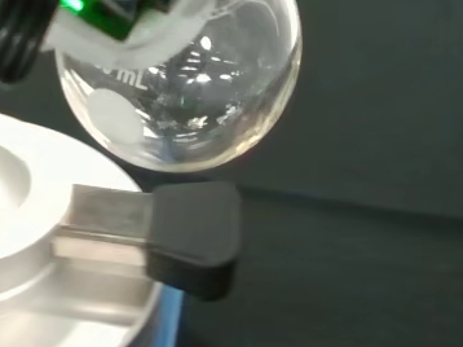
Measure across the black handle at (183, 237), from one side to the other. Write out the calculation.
Actual size: about 3.0 cm
Edges: (149, 234), (240, 243)
Size in the image = sqrt((240 - 149)^2 + (243 - 234)^2) = 91 px
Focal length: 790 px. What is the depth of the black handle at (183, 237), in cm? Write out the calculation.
Depth = focal length * actual size / size in the image = 790 * 3.0 / 91 = 26.0 cm
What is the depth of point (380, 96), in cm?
53.4
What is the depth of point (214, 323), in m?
0.382
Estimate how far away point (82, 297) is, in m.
0.266
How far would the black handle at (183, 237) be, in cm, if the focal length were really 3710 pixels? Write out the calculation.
Depth = focal length * actual size / size in the image = 3710 * 3.0 / 91 = 122.3 cm
